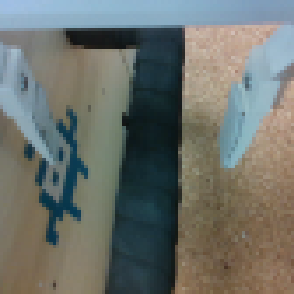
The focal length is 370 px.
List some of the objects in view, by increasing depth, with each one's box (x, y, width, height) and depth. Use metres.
1. black rubber strip: [105, 28, 81, 266]; 0.161 m
2. wooden board: [0, 32, 136, 262]; 0.297 m
3. wooden board: [175, 24, 119, 270]; 0.304 m

